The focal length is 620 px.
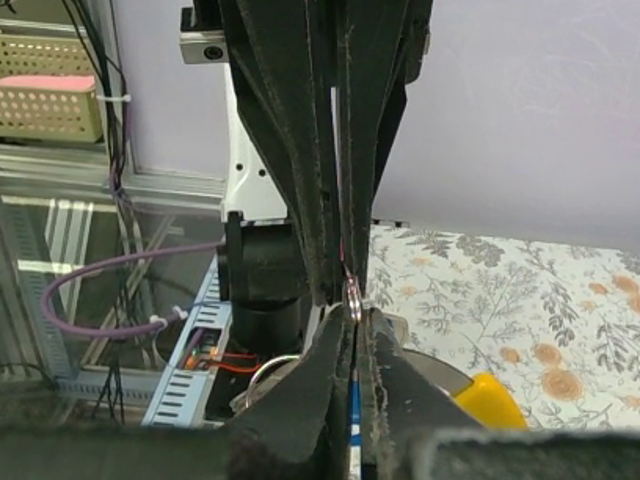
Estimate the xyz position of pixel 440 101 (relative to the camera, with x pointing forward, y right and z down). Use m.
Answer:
(0.751, 0.149, -0.171)

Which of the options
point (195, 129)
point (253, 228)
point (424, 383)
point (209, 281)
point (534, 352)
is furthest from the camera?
point (195, 129)

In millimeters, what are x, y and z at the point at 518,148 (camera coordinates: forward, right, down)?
(770, 254, -117)

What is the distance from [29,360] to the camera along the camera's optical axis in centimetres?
57.7

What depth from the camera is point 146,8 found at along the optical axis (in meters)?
0.728

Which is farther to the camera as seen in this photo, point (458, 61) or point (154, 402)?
point (458, 61)

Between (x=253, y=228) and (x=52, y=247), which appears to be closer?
(x=253, y=228)

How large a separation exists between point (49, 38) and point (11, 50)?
6.7 cm

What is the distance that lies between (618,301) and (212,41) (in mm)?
617

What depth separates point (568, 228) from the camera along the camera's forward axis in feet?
2.704

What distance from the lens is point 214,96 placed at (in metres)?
0.786

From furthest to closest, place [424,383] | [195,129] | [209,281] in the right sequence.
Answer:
[195,129] → [209,281] → [424,383]

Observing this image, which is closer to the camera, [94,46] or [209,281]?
[209,281]

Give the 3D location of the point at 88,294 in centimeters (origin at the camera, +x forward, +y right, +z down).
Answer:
(65.2, -23.9, 5.6)

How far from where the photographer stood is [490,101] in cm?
74.2

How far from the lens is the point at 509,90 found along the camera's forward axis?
73.0cm

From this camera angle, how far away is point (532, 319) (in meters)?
0.638

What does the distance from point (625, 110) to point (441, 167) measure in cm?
23.4

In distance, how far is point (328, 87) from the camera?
0.490ft

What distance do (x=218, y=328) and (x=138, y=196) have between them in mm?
290

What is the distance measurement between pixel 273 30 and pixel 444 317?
0.530 m

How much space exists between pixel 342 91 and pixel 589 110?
67.9cm

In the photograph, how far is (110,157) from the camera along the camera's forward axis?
81.8 centimetres
